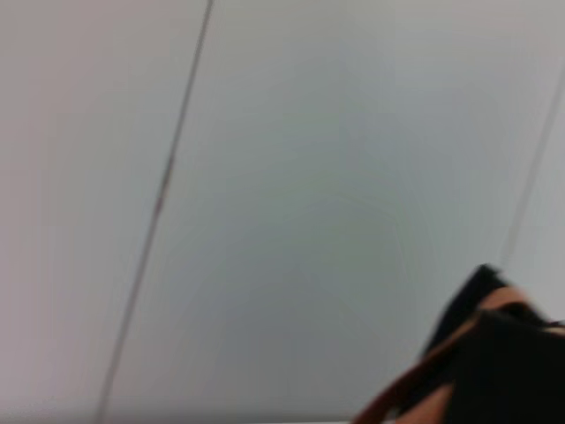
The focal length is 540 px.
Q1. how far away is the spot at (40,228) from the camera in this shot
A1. About 0.41 meters.

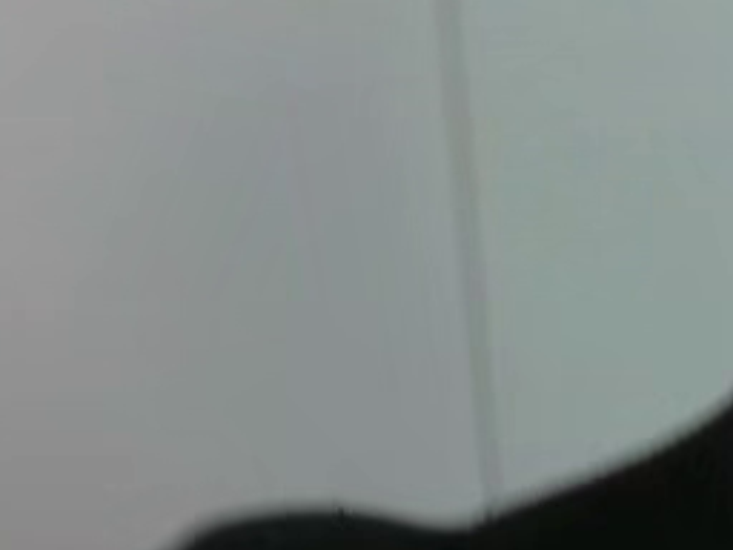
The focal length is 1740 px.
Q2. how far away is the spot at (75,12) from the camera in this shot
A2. About 0.59 meters.

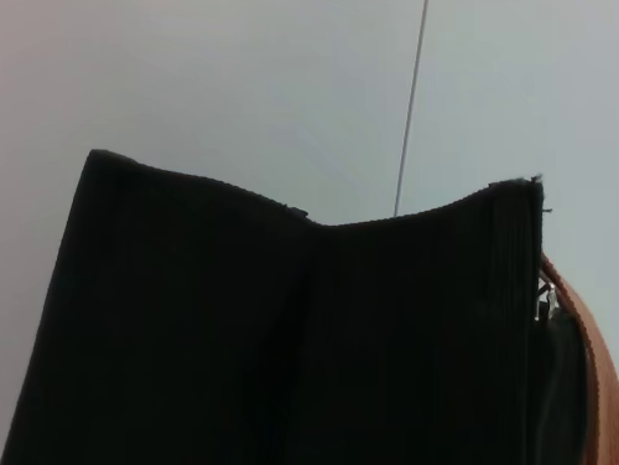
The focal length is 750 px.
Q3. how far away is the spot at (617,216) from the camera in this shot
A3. About 0.84 meters.

